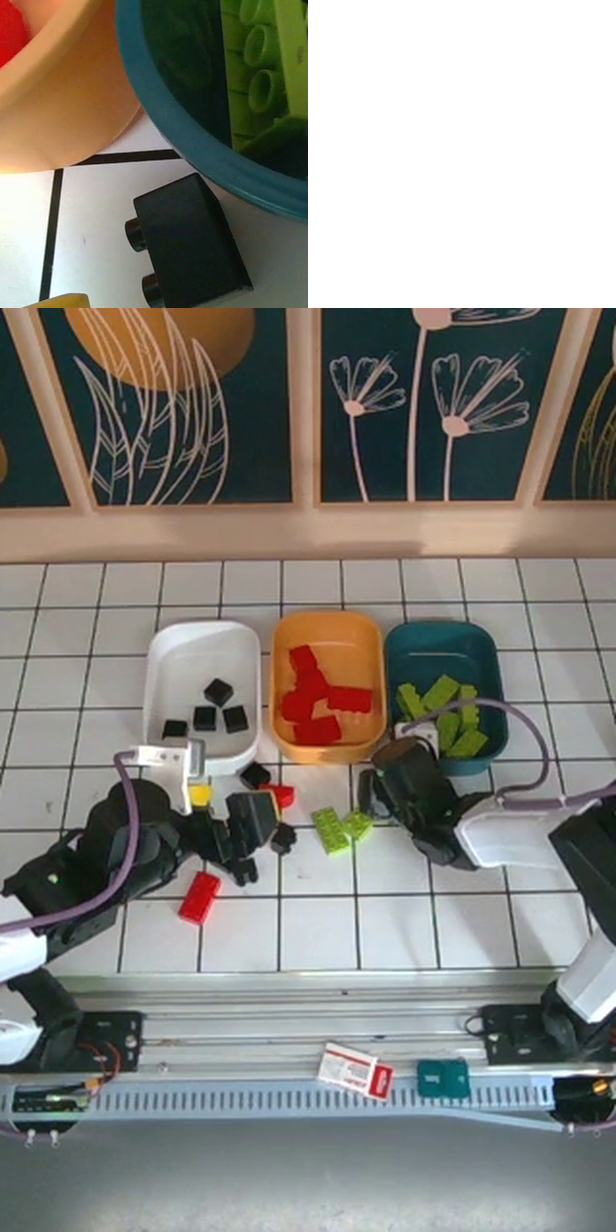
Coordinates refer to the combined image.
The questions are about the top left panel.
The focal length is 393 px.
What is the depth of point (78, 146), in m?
0.128
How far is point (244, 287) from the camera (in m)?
0.104
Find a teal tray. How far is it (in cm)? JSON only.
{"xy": [169, 55], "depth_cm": 9.2}
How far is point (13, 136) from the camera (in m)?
0.106
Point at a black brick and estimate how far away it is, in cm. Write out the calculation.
Position in the image: (187, 244)
Opposite edges: (157, 188), (203, 303)
Size in pixels = sqrt((203 - 157)**2 + (303 - 188)**2) = 124 px
True size ~ 3.5 cm
Depth = focal length * true size / size in pixels = 393 * 3.5 / 124 = 11.1 cm
